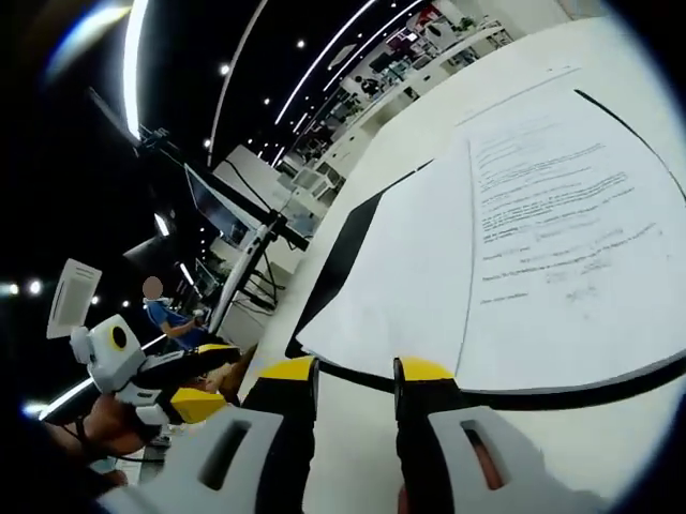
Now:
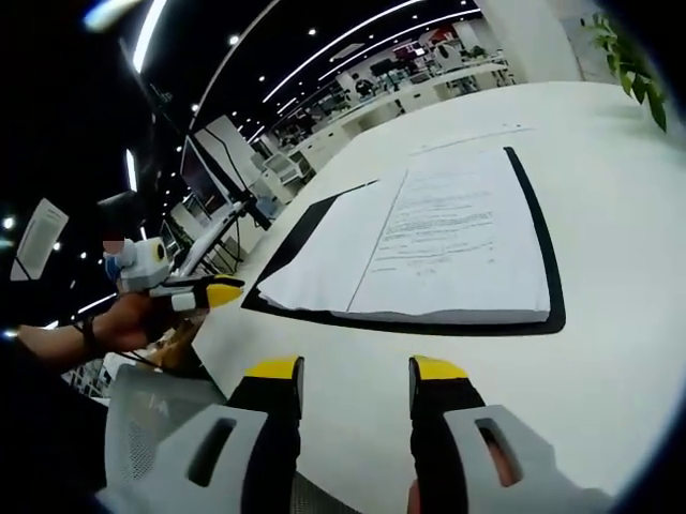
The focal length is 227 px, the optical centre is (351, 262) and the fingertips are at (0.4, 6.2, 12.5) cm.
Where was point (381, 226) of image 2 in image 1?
[468, 221]
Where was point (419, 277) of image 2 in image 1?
[574, 304]
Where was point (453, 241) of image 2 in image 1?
[600, 228]
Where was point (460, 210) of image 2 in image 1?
[580, 175]
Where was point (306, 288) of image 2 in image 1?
[370, 336]
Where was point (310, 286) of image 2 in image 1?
[377, 332]
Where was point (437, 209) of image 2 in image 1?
[547, 179]
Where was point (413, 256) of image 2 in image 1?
[547, 265]
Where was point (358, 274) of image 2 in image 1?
[461, 308]
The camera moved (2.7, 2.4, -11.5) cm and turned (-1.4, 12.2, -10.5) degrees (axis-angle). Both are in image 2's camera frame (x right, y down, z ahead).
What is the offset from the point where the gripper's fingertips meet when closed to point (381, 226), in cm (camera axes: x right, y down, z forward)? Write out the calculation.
Match in image 1: (468, 221)
Lens distortion: too large to triangulate
Estimated depth: about 30.8 cm
Right of the camera = (x - centre x) * depth / focal length = (381 - 351) * 30.8 / 227 = 4.1 cm
Down from the camera = (y - centre y) * depth / focal length = (226 - 262) * 30.8 / 227 = -4.9 cm
From the fingertips = (right, down, depth) - fingertips = (4.1, -4.9, 30.8) - (0.4, 6.2, 12.5) = (3.7, -11.1, 18.3) cm
Between the fingers? no
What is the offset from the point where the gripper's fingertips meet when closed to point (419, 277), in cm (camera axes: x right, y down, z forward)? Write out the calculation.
Match in image 1: (574, 304)
Lens distortion: too large to triangulate
Estimated depth: about 20.6 cm
Right of the camera: about 6.4 cm
Down from the camera: about 1.5 cm
From the fingertips = (right, down, depth) - fingertips = (6.4, 1.5, 20.6) - (0.4, 6.2, 12.5) = (6.0, -4.7, 8.1) cm
Between the fingers? no
